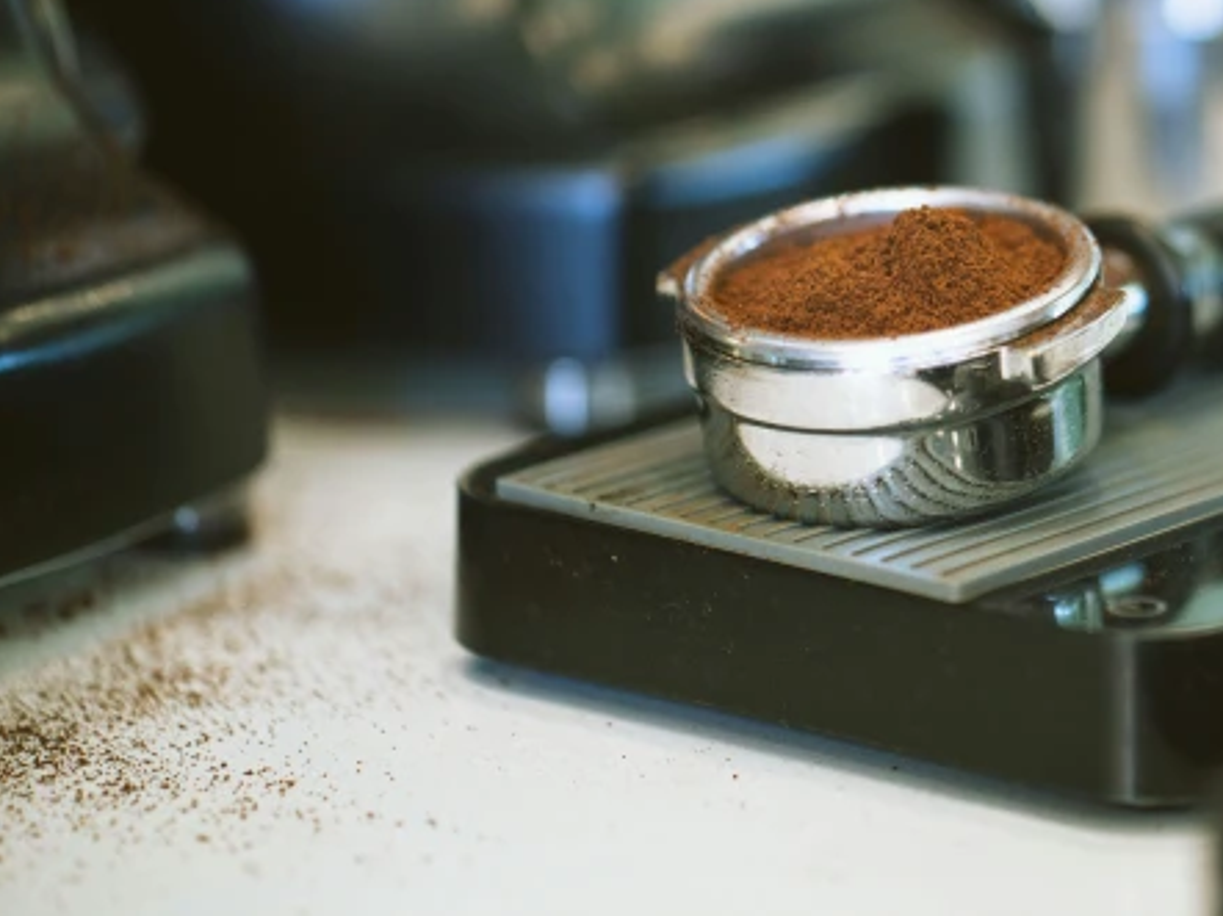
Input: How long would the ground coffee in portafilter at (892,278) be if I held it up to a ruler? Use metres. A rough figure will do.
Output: 0.06 m
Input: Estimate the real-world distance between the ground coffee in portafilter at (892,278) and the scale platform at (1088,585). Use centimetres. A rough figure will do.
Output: 6 cm
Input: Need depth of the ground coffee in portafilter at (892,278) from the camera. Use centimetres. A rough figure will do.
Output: 64 cm
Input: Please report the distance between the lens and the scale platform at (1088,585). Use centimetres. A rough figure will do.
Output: 62 cm
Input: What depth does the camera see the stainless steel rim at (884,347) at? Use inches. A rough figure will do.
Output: 24 in
